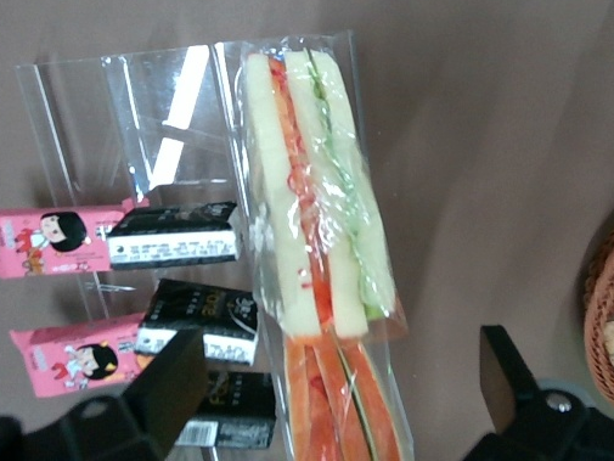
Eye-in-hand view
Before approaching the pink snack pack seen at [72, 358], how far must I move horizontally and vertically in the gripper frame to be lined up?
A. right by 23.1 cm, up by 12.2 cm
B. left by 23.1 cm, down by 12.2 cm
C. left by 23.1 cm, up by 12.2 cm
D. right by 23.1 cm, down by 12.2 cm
B.
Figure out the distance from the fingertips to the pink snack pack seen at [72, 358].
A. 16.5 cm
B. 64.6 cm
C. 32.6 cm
C.
